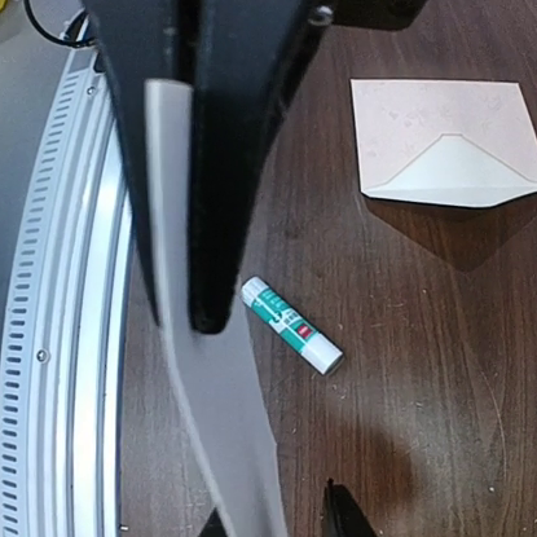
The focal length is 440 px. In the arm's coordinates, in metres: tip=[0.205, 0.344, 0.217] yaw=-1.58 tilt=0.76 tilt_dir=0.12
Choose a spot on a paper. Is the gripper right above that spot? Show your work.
Paper: at (440, 141)
Going straight down, the gripper lands at: (323, 449)
Error right in the picture ~ 0.110 m
Error up in the picture ~ 0.231 m
Picture right, in the arm's axes = (cos(yaw), sin(yaw)) = (cos(-1.58), sin(-1.58)) = (-0.009, -1.000)
Picture up, in the arm's axes = (-sin(yaw), cos(yaw)) = (1.000, -0.009)
Move = error right * picture right + error up * picture up = 0.110 * (-0.009, -1.000) + 0.231 * (1.000, -0.009) = (0.230, -0.112) m
Target = tip + move = (0.205, 0.344) + (0.230, -0.112) = (0.435, 0.232) m
Distance to move = sqrt(0.230**2 + (-0.112)**2) = 0.256 m
Lined up (within 0.02 m)? 0.256 >= 0.02, so no
